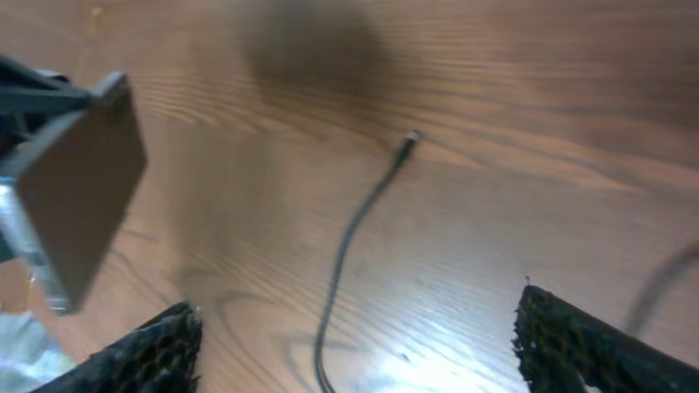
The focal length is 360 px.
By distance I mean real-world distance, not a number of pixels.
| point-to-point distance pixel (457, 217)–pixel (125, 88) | 26.4 centimetres. |
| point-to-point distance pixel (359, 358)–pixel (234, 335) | 16.8 centimetres. |
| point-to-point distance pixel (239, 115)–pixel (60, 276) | 32.5 centimetres. |
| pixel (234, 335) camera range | 41.2 centimetres. |
